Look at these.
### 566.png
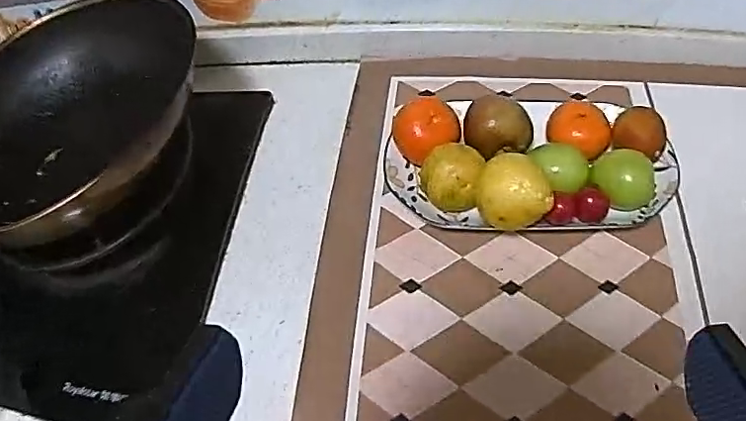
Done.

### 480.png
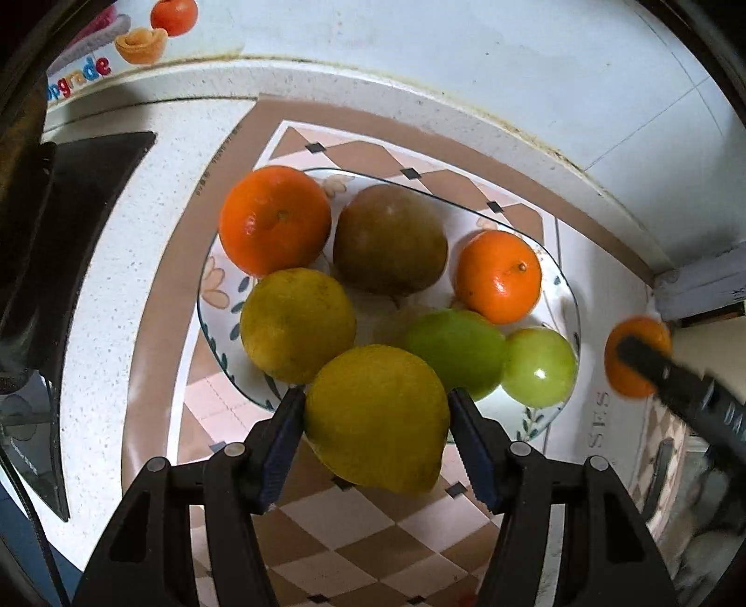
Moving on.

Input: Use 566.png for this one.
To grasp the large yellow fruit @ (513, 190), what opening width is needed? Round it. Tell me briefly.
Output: The span of the large yellow fruit @ (513, 190) from edge to edge is 6 centimeters.
